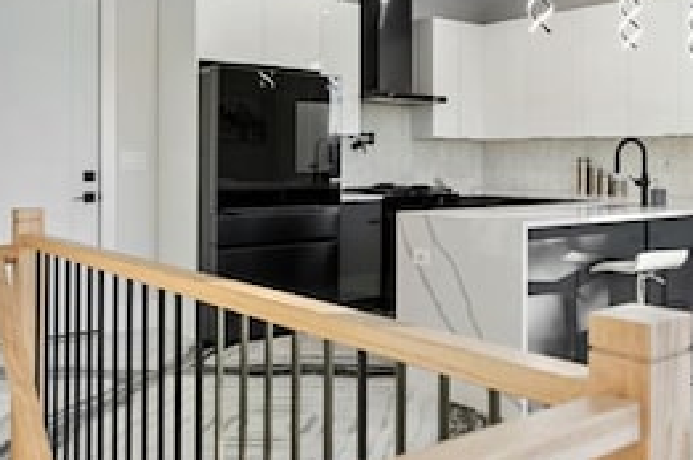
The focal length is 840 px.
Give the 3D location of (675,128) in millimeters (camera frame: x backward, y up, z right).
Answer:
(-5433, 690, 2255)

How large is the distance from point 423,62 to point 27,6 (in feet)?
9.26

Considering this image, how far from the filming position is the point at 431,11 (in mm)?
7030

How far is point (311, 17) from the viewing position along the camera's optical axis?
19.2ft

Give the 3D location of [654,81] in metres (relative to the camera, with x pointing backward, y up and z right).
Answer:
(-5.53, 1.03, 2.14)

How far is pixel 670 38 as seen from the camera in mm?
5429

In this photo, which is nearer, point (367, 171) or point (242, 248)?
point (242, 248)

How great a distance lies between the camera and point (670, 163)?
5927mm

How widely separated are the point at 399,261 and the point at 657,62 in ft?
8.39

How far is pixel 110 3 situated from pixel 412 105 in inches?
97.0

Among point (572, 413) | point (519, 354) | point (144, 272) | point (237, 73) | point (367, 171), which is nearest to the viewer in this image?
point (572, 413)

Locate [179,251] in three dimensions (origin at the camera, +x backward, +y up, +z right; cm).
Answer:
(-558, -12, -101)

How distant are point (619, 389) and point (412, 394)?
11.9 ft

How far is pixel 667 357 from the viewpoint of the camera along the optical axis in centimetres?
82

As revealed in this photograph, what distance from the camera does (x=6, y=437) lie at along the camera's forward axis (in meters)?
3.77

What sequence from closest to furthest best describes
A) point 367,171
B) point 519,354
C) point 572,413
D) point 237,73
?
point 572,413, point 519,354, point 237,73, point 367,171

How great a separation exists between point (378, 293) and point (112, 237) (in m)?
1.81

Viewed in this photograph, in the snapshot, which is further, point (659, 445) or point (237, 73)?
point (237, 73)

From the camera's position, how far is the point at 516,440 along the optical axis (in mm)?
752

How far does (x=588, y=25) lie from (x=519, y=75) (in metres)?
0.76

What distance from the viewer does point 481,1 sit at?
284 inches

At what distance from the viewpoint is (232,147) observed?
5.36 m

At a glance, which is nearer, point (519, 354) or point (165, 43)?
point (519, 354)
